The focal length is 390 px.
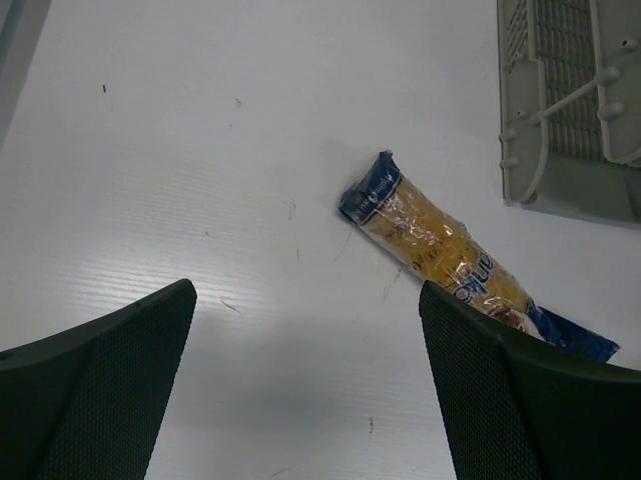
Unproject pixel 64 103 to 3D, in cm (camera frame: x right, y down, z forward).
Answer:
(-19.3, -10.6, 29.4)

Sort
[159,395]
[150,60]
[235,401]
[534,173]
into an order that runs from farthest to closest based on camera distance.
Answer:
[534,173] > [150,60] > [235,401] > [159,395]

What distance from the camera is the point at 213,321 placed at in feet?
0.964

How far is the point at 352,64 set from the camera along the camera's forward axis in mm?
372

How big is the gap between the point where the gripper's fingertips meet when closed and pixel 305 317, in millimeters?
170

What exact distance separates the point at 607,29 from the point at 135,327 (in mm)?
374

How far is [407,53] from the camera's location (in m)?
0.393

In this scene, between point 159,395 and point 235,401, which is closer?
point 159,395

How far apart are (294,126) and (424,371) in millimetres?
239

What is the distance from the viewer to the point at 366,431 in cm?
31.0

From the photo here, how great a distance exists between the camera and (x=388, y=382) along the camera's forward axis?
0.323 metres

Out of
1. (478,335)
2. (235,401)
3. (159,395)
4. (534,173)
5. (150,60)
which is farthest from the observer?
(534,173)

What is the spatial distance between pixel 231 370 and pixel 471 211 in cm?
26.0

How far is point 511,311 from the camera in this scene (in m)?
0.311

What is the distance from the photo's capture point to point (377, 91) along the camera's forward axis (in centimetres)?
37.4

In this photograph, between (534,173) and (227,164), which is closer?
(227,164)

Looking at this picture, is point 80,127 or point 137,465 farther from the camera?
point 80,127

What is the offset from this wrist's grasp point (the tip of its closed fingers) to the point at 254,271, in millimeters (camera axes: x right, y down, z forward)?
(-45, 5, 160)

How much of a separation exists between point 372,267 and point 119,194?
0.208 metres

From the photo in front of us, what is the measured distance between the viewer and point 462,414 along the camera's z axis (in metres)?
0.098

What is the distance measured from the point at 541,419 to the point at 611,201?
18.04 inches

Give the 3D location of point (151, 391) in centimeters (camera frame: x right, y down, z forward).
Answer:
(-5.0, 4.3, 11.5)

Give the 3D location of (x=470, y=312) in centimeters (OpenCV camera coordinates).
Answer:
(4.1, 1.9, 10.6)

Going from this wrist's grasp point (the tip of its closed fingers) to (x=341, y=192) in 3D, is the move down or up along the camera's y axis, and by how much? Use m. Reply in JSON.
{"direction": "up", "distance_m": 0.061}

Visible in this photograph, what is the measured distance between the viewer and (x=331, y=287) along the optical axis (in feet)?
1.064

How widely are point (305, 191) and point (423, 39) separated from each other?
0.215m

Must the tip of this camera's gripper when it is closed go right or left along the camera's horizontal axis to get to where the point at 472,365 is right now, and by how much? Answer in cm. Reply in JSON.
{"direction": "right", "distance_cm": 4.1}
